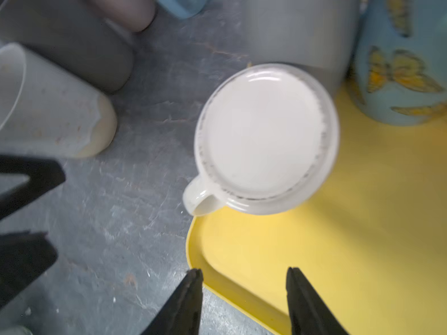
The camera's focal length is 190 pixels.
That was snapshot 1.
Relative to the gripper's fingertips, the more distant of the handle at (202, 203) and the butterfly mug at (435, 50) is the butterfly mug.
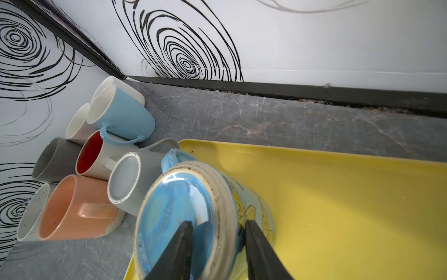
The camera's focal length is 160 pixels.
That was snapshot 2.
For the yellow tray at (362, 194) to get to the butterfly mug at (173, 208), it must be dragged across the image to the left.
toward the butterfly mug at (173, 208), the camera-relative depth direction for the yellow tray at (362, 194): closer
